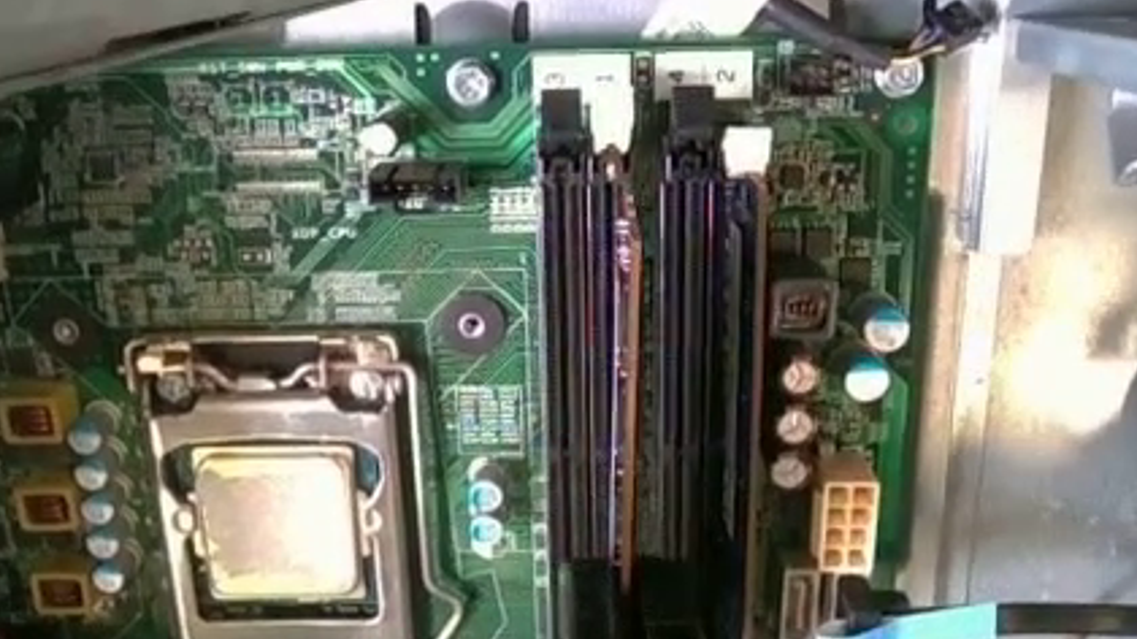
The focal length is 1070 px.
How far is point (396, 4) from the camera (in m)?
0.188
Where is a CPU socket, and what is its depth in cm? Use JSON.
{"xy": [285, 448], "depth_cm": 19.8}
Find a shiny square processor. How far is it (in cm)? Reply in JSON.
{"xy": [280, 518], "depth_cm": 20.1}
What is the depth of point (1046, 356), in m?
0.212
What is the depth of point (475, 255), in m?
0.192
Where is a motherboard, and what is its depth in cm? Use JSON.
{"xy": [190, 388], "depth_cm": 19.8}
